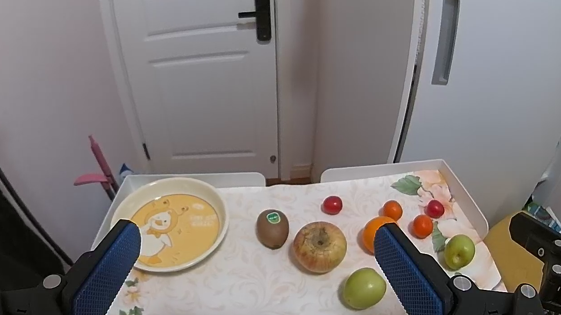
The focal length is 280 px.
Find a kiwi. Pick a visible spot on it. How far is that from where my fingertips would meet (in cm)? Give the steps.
Where the fingertips would meet: at (258, 216), depth ≈ 13.1 cm
Kiwi: at (271, 225), depth ≈ 39.2 cm
Ahead = object depth − fingertip depth = 39.2 − 13.1 = 26.1 cm
Right of the fingertips ≈ 1.9 cm
Down from the fingertips ≈ 8.4 cm
Total distance = √(ahead² + right² + down²) = √(26.1² + 1.9² + 8.4²) = 27.5 cm
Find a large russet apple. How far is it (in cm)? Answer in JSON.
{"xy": [319, 242], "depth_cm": 33.5}
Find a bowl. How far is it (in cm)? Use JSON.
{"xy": [179, 216], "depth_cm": 44.6}
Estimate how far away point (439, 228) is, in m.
0.387
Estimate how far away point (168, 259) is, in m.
0.373
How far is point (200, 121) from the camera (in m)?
1.401
